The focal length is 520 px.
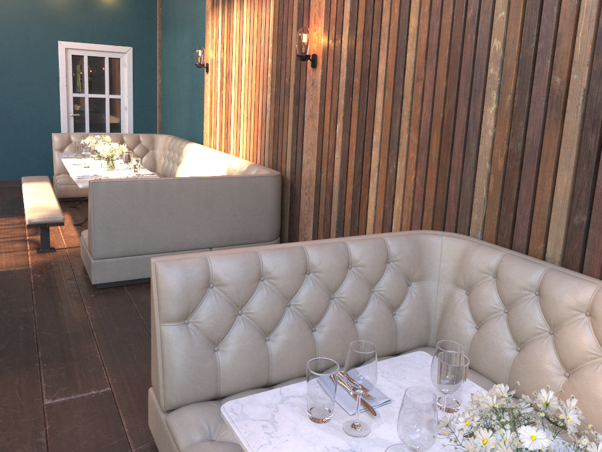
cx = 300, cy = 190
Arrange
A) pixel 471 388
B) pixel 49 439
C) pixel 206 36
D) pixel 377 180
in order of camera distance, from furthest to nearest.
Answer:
pixel 206 36
pixel 377 180
pixel 49 439
pixel 471 388

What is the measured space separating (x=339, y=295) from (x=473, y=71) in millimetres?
1437

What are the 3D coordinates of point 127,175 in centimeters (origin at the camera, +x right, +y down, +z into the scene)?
(-170, -15, 510)

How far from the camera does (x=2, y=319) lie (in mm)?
3453

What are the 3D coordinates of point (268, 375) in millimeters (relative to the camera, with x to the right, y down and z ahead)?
(-143, 819, 2314)

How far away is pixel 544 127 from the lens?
2511mm

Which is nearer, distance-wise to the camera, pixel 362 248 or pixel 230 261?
pixel 230 261

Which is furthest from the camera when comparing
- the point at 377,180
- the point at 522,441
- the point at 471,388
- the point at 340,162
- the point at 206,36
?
the point at 206,36

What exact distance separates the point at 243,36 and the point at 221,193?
2105 mm

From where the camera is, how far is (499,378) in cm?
238

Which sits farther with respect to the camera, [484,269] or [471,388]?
[484,269]

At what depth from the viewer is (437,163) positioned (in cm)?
313

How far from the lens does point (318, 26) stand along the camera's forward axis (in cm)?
427

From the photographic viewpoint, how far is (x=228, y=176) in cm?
440

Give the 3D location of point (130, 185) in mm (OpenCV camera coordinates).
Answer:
(-1312, -40, 4010)

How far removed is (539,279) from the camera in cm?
234

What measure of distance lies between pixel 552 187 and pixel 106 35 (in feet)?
25.9

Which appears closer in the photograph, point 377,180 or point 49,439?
point 49,439

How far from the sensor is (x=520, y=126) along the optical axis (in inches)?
102

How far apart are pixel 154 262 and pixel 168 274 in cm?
9

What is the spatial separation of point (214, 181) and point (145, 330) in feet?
4.56

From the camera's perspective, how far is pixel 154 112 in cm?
914

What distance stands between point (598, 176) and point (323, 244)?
126 centimetres
